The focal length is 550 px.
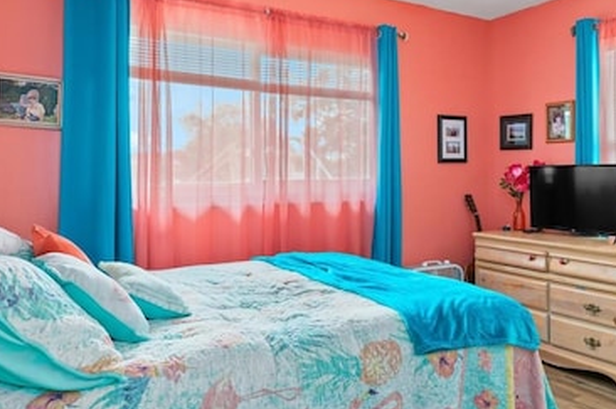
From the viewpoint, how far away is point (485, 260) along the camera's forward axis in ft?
13.0

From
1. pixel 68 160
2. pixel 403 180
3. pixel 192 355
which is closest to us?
pixel 192 355

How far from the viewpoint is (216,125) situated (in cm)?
354

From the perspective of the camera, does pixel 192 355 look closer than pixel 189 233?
Yes

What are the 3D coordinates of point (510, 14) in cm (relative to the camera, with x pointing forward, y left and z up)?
(438, -173, 162)

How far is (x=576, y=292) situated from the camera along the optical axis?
10.6 ft

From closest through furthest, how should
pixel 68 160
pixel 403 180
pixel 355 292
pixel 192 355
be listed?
pixel 192 355
pixel 355 292
pixel 68 160
pixel 403 180

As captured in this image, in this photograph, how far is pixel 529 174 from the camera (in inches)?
154

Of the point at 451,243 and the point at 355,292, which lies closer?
the point at 355,292

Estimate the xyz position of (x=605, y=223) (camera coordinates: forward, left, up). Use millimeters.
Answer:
(3305, -1933, -126)

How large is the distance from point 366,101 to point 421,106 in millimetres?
584

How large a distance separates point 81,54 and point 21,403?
2174 millimetres

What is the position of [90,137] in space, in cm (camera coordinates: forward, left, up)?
(321, 117, 37)

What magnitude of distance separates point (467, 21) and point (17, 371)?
4144 millimetres

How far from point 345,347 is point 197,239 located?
183cm

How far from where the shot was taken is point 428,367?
79.9 inches

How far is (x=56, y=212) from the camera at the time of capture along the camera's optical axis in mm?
3254

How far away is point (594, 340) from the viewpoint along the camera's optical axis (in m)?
3.13

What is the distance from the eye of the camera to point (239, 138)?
3.61 m

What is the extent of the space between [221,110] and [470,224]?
2.35 metres

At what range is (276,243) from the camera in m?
3.75

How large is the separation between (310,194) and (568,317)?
74.3 inches

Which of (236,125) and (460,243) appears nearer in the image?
(236,125)
